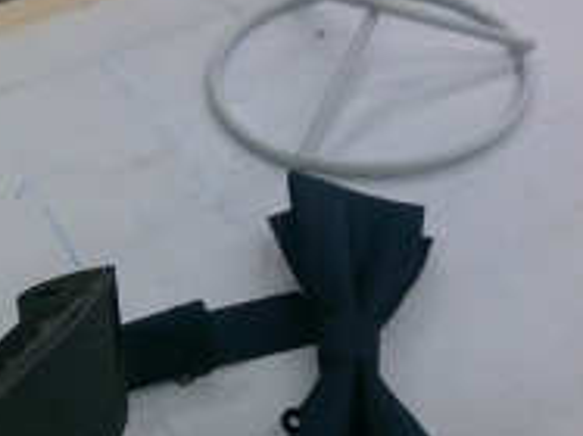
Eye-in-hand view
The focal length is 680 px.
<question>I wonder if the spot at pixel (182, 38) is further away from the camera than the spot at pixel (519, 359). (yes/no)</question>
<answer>yes</answer>
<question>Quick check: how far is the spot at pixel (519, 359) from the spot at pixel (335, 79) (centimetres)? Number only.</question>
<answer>14.8</answer>
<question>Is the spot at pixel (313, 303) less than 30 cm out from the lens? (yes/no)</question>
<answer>yes</answer>
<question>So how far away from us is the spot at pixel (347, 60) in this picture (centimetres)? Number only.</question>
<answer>29.5</answer>
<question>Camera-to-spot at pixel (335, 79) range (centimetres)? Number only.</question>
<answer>29.2</answer>
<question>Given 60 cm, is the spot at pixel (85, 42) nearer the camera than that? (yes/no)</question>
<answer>yes</answer>
